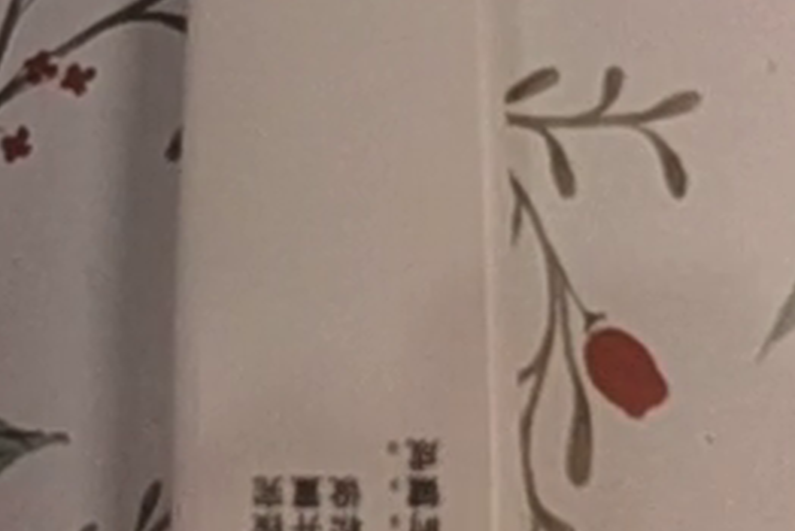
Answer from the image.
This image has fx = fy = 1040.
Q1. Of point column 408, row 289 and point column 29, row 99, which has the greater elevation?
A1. Point column 408, row 289.

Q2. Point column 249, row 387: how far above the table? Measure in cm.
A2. 2.6 cm.

